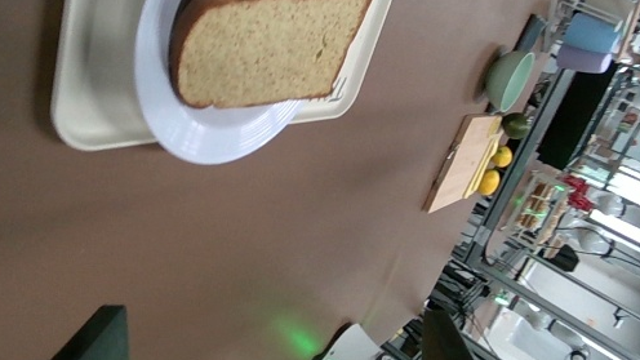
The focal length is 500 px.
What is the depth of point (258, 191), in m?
0.563
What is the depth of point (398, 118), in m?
0.781
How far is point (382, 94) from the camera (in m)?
0.702
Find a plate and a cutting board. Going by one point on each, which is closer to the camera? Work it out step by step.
Plate: pixel (209, 136), depth ~ 41.6 cm
Cutting board: pixel (476, 142), depth ~ 117.3 cm
Depths: 41.6 < 117.3
Closer: plate
